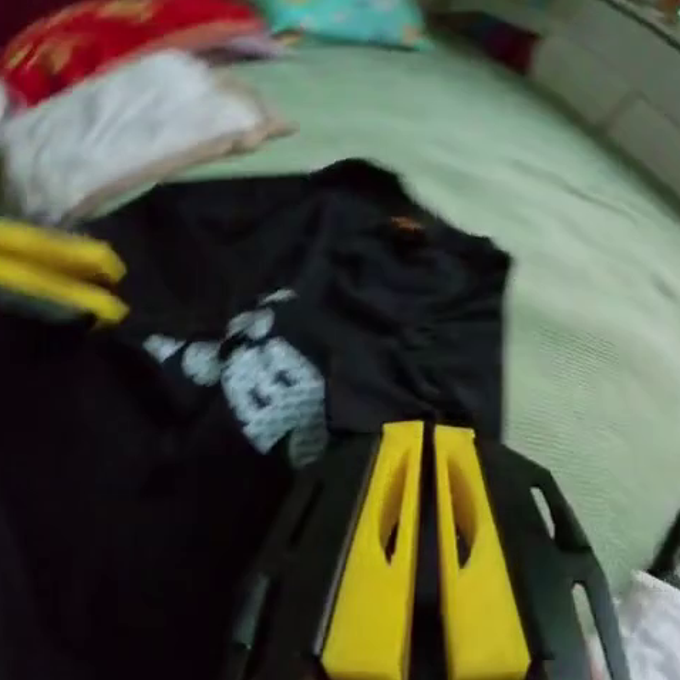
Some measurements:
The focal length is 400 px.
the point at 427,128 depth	641 mm
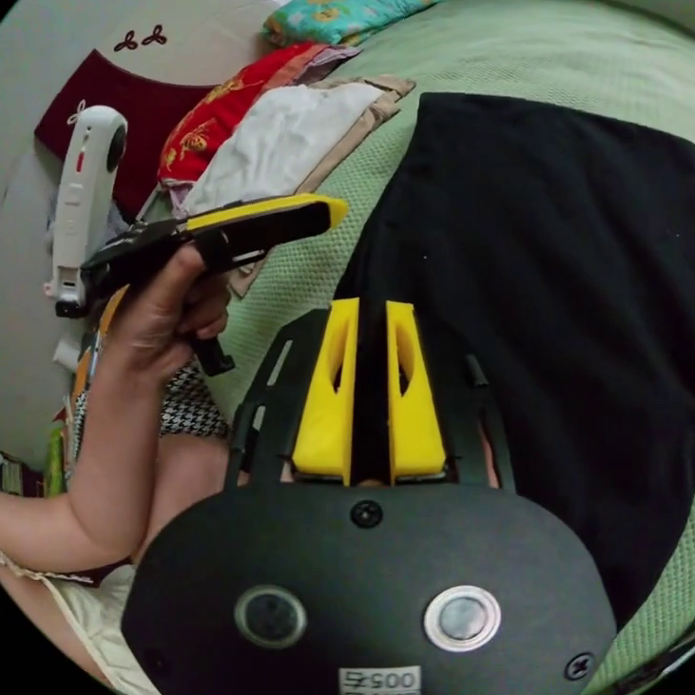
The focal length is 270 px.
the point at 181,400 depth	714 mm
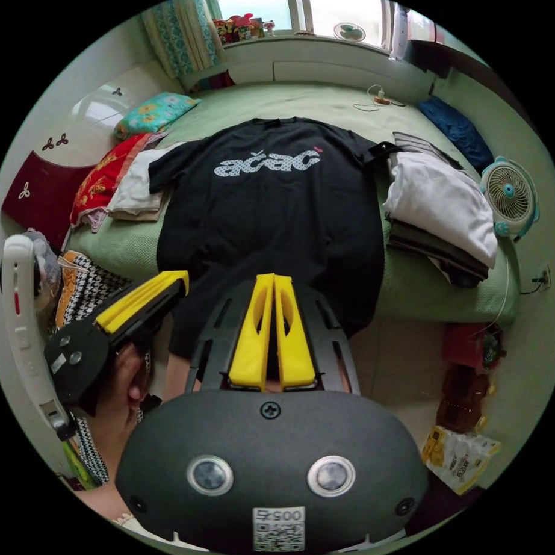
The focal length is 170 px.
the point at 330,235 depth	300 mm
